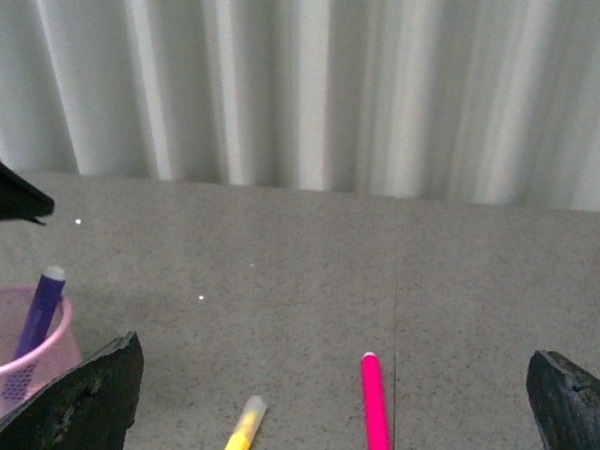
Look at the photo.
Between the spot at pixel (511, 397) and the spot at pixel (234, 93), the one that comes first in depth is the spot at pixel (511, 397).
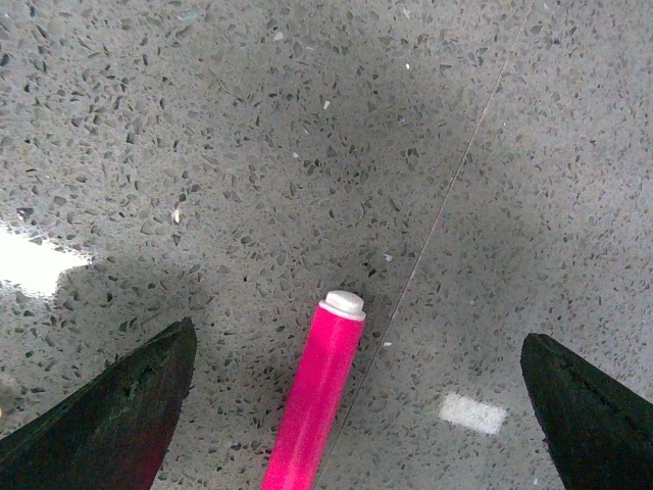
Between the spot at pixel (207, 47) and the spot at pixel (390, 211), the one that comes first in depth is the spot at pixel (207, 47).
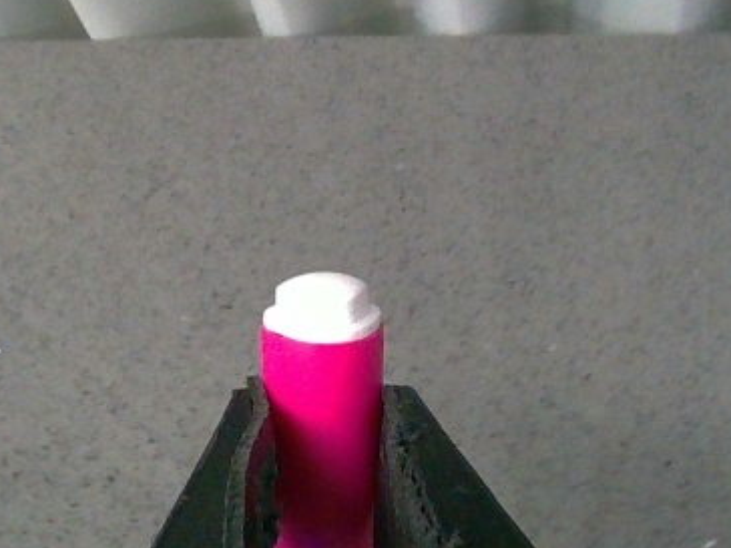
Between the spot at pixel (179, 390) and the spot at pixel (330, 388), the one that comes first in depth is the spot at pixel (330, 388).
